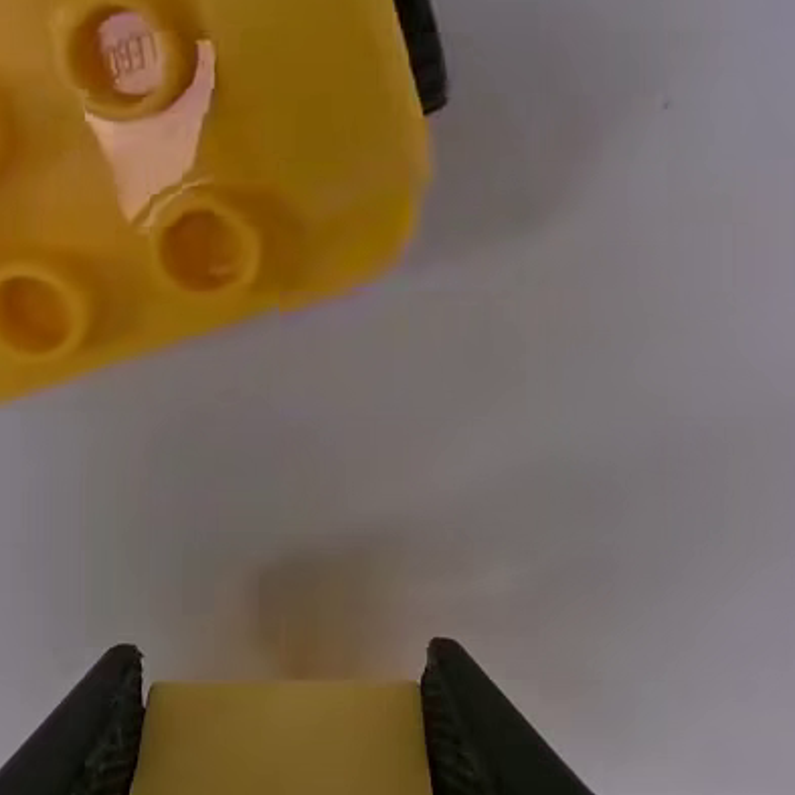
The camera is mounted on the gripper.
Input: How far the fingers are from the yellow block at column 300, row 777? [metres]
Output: 0.014
